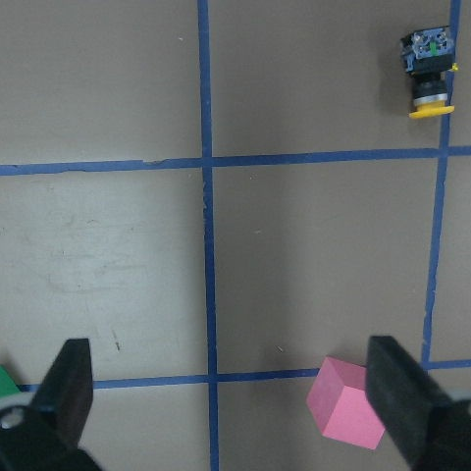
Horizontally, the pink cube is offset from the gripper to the right.
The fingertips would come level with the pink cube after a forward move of 26.7 centimeters.
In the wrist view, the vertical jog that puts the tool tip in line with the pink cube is 20.3 centimeters down.
